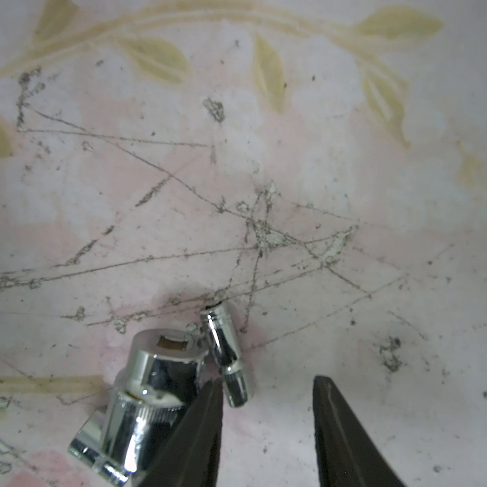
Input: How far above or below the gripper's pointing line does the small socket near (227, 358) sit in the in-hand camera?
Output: up 3 mm
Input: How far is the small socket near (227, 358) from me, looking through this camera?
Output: 104 mm
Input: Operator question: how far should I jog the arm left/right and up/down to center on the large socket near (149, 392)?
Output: left 40 mm; up 2 mm
